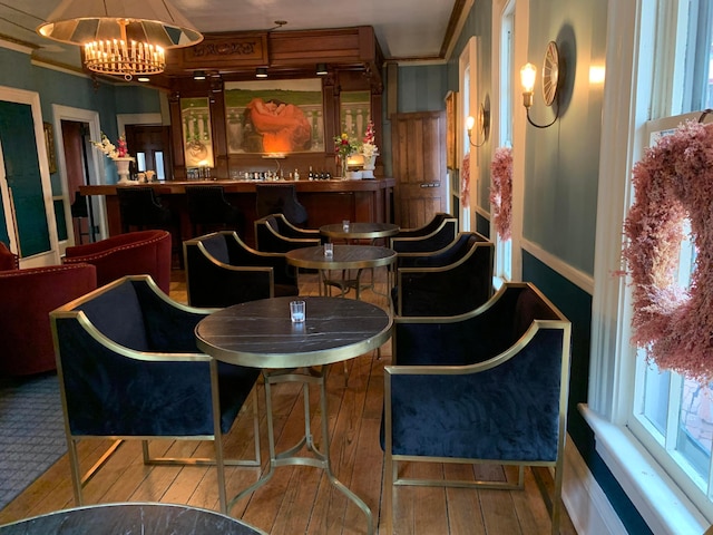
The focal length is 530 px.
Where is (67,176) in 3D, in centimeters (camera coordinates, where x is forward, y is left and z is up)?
(854, 464, 146)

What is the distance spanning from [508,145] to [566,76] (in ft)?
5.53

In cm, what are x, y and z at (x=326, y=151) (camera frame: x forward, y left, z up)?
(846, 47, 185)

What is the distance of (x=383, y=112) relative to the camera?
27.5 ft

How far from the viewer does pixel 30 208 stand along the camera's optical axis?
7125 mm

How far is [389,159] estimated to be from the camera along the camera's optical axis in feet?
27.9

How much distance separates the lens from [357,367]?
3459 mm

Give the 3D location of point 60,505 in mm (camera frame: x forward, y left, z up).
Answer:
(2129, 1184, -952)

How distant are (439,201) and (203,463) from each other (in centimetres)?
652

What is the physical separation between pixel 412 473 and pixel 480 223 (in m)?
3.00

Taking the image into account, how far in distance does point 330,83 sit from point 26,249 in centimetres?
492

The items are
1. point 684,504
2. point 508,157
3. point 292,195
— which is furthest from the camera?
point 292,195

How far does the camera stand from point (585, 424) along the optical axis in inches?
76.5

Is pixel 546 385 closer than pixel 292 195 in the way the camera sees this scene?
Yes

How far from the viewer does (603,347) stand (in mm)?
1743

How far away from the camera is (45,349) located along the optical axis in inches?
126

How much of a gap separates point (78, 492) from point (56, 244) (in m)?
6.68

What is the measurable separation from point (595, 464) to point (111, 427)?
171 cm

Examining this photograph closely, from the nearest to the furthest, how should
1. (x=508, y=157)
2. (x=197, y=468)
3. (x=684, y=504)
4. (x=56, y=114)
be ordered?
(x=684, y=504) < (x=197, y=468) < (x=508, y=157) < (x=56, y=114)

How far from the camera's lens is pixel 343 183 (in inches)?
229

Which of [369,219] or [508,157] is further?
[369,219]

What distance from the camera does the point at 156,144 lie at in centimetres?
939

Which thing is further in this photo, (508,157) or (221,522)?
(508,157)
